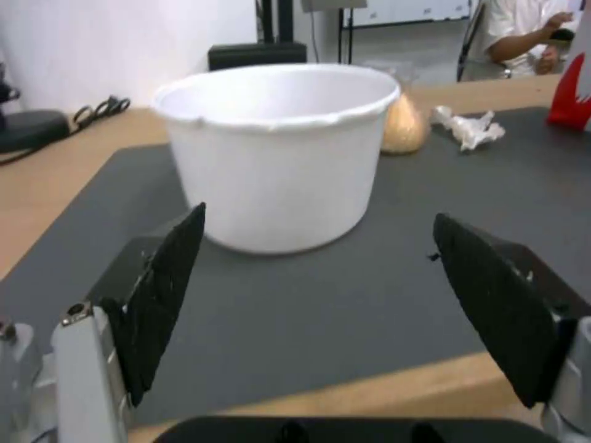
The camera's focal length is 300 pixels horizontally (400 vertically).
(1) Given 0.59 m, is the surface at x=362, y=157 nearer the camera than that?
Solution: Yes
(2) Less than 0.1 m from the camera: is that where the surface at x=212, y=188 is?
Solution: No
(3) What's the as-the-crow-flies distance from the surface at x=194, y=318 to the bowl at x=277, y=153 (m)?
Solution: Approximately 0.10 m
